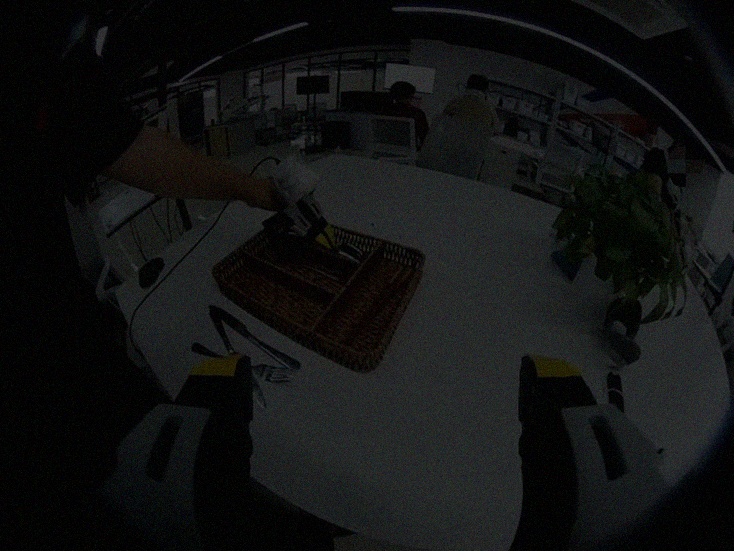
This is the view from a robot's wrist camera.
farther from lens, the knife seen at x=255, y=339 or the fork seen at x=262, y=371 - the knife
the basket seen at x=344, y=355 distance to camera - 31 cm
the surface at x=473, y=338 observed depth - 39 cm
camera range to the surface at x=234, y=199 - 40 cm
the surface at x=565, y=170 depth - 196 cm
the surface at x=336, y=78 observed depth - 439 cm
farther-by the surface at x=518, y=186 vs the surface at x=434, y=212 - 171 cm
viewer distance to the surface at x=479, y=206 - 87 cm
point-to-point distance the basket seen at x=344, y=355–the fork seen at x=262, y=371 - 13 cm
